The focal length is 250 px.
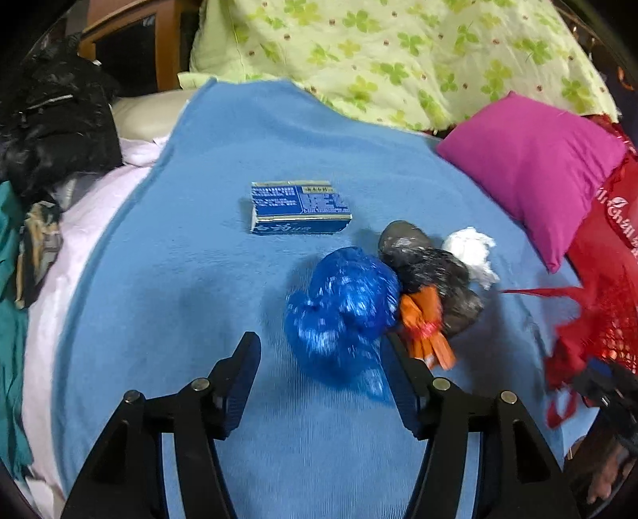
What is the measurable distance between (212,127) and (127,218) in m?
0.240

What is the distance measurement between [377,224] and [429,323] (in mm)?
148

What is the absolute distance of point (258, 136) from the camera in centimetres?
37.8

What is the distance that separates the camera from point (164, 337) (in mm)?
167

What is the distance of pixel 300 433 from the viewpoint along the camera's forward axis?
14.2 centimetres

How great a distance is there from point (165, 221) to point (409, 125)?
2.417 feet

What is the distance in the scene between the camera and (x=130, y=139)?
0.361 m

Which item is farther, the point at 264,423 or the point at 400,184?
the point at 400,184

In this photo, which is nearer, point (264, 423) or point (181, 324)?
point (264, 423)

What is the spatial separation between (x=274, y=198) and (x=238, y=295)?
9.6cm

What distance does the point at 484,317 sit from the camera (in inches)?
8.42

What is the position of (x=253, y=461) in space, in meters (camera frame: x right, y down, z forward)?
(-0.044, 0.126, 0.126)

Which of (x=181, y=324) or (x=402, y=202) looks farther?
(x=402, y=202)

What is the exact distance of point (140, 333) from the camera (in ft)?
0.540

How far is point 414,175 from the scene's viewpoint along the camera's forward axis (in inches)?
14.39

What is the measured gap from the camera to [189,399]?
6.5 centimetres

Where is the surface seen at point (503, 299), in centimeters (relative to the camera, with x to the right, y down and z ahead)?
(22.1, 3.0, 23.0)

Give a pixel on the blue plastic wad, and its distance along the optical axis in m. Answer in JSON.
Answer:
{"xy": [343, 311], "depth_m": 0.149}
